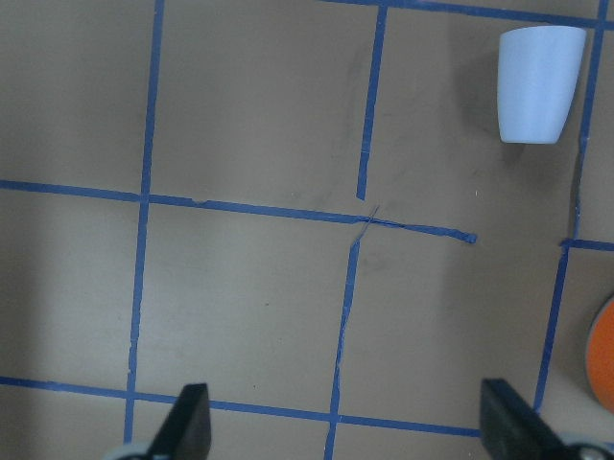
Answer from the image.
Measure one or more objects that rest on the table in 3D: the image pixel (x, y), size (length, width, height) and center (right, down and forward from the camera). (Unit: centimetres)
- light blue cup: [539, 66]; [10.6, 6.9, 7.4]; [22.5, -14.1, 45.3] cm

